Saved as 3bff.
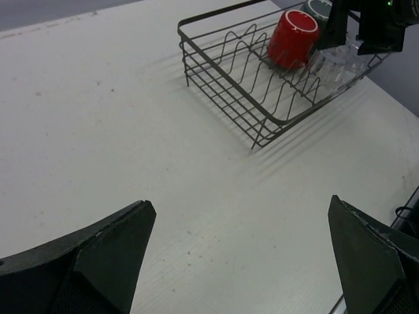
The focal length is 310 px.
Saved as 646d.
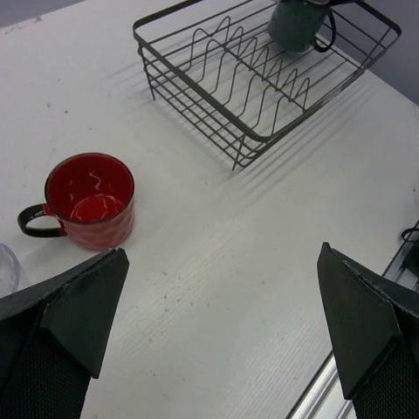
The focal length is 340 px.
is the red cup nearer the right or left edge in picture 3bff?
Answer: right
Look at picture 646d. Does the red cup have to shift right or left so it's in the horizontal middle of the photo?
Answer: right
